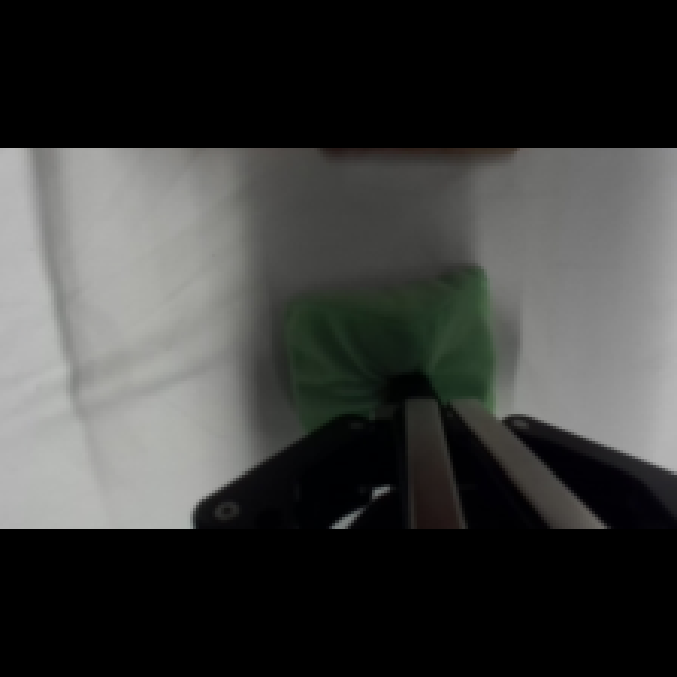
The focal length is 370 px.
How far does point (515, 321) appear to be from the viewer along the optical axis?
186 millimetres

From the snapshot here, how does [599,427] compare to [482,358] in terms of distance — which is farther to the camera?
[599,427]

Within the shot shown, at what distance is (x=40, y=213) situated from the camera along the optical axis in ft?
0.52

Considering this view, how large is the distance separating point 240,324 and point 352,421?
89 mm

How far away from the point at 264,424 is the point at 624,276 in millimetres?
197

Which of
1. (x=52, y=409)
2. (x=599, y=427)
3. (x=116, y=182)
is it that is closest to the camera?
(x=116, y=182)

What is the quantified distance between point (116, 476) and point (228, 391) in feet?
0.25

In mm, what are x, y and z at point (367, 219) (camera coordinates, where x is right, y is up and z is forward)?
(13, 57, 168)

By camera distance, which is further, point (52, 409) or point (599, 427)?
point (599, 427)

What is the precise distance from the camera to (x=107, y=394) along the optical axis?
18.0 centimetres

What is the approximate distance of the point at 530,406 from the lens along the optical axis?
0.20 m

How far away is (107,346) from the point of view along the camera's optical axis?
174 millimetres

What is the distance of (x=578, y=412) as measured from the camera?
0.661 ft

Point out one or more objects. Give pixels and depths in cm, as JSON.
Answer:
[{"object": "green triangle", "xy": [391, 352], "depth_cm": 15.9}]

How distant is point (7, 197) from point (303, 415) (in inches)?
6.23

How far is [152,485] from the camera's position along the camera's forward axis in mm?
194

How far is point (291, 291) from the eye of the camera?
0.570 feet

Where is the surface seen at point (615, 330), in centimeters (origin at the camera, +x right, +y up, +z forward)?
(14.3, 0.6, 19.0)
